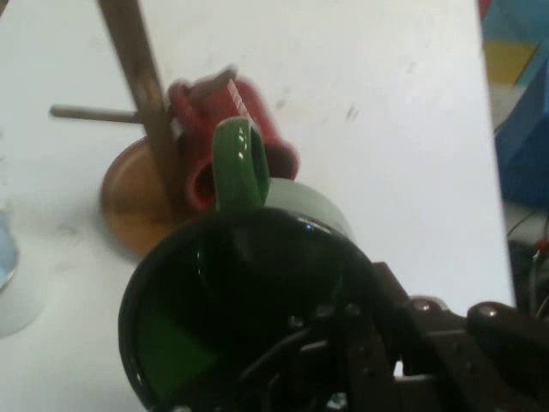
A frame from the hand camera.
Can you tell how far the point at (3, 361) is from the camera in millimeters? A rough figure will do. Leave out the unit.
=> 449
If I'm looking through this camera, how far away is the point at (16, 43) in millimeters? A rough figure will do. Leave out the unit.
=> 616
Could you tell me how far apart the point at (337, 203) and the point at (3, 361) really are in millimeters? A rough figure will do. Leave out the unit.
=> 336
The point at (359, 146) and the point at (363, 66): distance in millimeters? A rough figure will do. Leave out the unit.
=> 115
